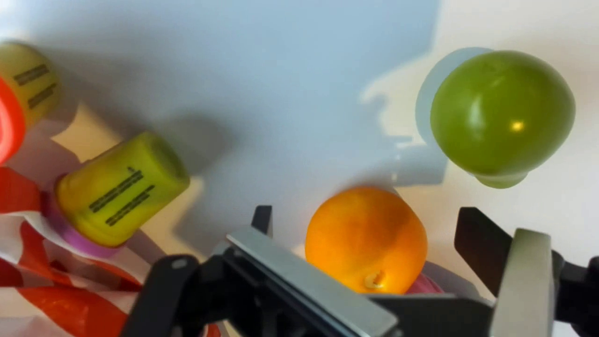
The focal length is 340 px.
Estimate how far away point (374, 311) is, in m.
0.077
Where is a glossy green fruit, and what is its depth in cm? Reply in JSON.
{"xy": [503, 112], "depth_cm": 16.6}
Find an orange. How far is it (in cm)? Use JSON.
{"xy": [367, 238], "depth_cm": 19.5}
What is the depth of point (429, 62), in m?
0.200
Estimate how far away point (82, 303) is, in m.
0.185
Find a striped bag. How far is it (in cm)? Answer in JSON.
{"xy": [70, 304], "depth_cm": 18.3}
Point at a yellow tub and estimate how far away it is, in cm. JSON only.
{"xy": [124, 192], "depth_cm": 17.0}
